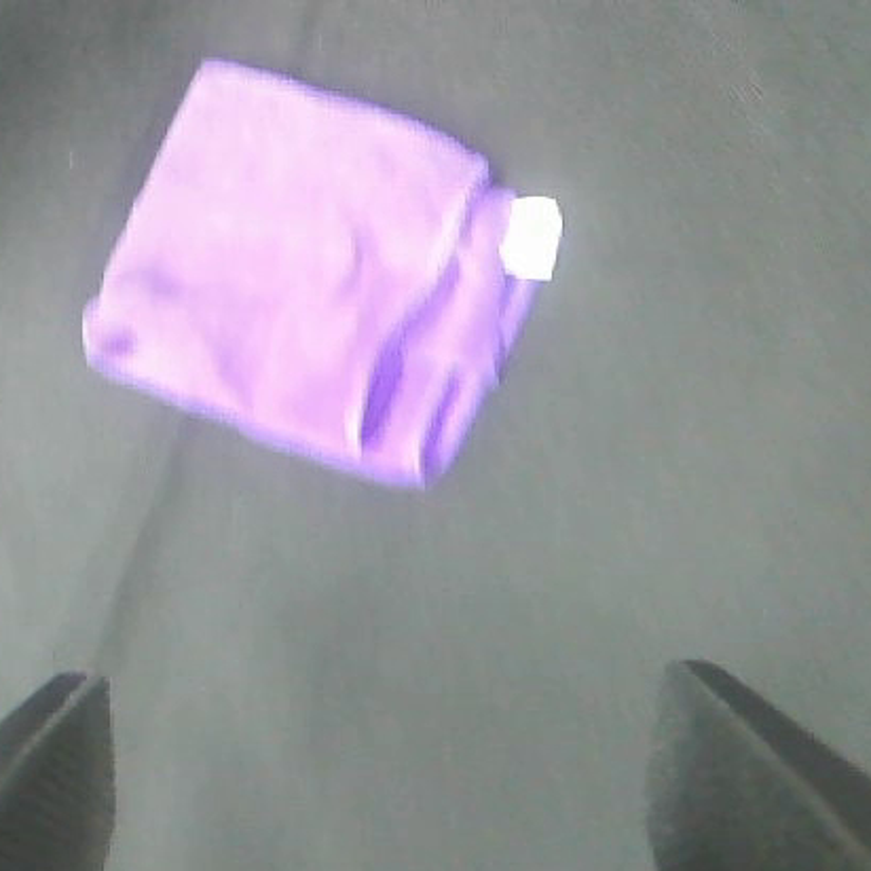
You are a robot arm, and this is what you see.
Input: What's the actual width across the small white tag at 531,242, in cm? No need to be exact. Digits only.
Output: 2
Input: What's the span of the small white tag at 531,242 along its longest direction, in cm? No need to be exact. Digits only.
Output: 3
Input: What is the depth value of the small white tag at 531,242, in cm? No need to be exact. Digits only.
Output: 43
